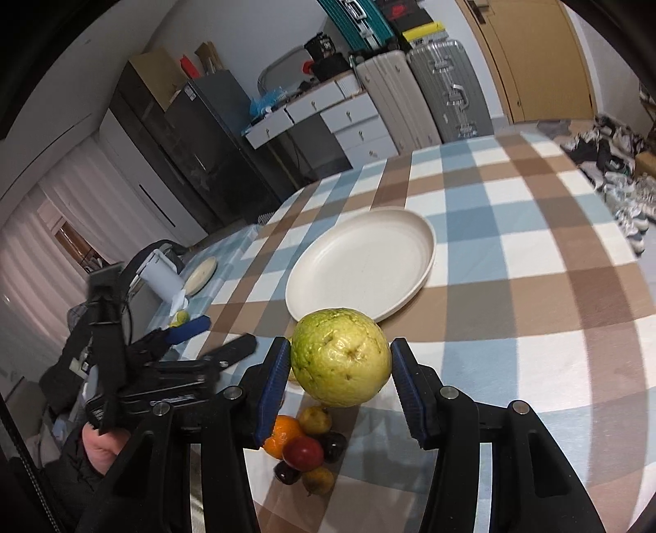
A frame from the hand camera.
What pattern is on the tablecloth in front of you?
A checked plaid pattern
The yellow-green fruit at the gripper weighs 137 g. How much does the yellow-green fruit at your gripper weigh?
The yellow-green fruit weighs 137 g.
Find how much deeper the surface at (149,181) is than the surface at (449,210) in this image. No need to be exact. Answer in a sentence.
The depth gap between the surface at (449,210) and the farther surface at (149,181) is 235 centimeters.
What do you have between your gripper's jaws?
You have a yellow-green, guava-like fruit between the jaws.
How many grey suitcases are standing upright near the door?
Two
